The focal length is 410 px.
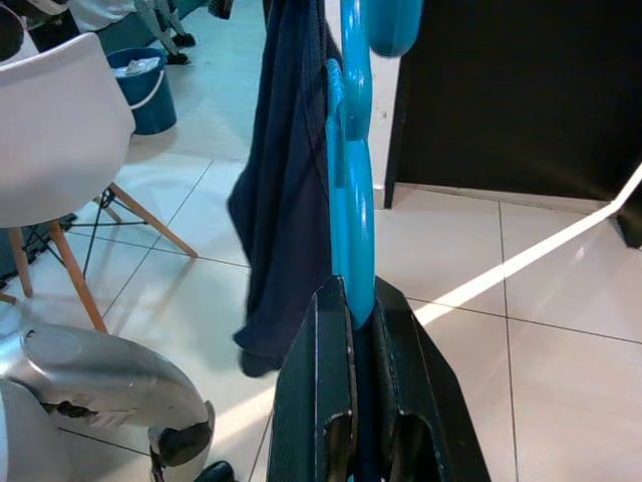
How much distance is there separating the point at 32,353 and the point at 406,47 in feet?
1.43

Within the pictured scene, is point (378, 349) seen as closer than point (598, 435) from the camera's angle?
Yes

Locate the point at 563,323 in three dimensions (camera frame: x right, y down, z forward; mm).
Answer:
(628, 235, 1040)

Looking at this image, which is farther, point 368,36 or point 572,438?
point 572,438

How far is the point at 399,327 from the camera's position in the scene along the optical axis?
7.8 centimetres

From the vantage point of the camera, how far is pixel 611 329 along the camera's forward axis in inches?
40.38

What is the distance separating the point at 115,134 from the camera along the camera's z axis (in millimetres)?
893

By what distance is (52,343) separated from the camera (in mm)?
397

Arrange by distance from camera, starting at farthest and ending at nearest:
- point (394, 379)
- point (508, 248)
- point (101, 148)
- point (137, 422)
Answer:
point (508, 248), point (101, 148), point (137, 422), point (394, 379)

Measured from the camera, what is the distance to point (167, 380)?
51.2 centimetres

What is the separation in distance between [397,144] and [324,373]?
1.06m

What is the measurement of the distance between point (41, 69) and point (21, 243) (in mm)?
605

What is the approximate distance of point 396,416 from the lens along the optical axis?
0.212 feet

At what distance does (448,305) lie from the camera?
1.08m

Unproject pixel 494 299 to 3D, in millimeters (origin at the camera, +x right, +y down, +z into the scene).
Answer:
(466, 178, 1080)

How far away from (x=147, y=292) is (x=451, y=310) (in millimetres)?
857

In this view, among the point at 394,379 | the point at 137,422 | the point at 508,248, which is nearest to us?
the point at 394,379

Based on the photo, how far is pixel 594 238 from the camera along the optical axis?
4.006 feet

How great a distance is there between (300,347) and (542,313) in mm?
1159

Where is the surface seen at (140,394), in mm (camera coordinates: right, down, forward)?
(-209, 188, 471)

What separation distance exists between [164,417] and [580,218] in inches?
51.03

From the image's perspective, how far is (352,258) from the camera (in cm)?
8.2
